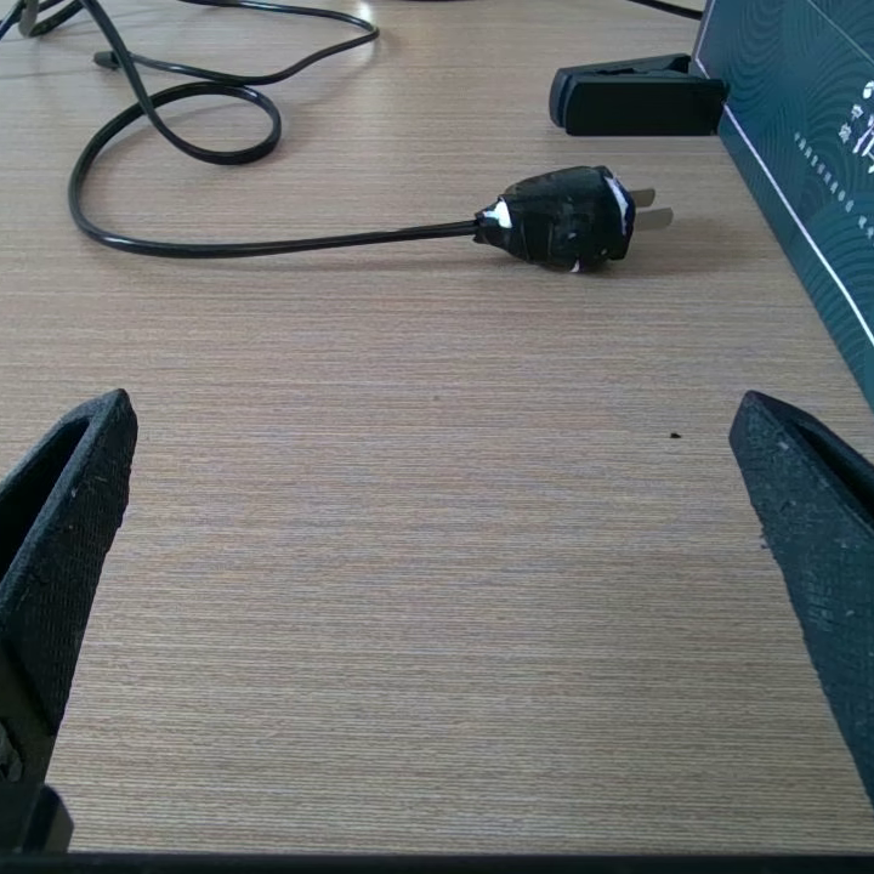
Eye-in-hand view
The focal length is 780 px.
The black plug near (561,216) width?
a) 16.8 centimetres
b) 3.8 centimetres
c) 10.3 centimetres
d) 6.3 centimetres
b)
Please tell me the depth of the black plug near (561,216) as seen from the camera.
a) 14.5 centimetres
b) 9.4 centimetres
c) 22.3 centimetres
c)
